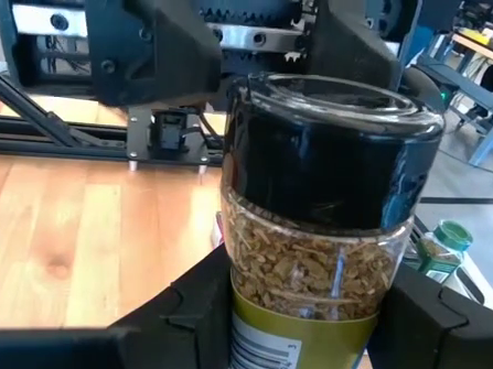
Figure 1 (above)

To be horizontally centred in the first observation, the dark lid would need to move left.
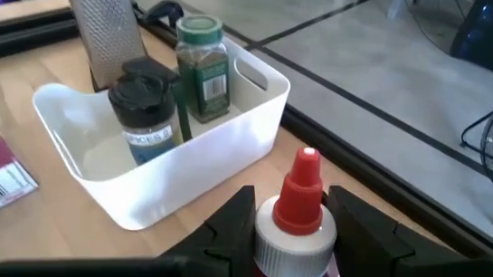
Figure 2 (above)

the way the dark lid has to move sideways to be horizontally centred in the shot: right.
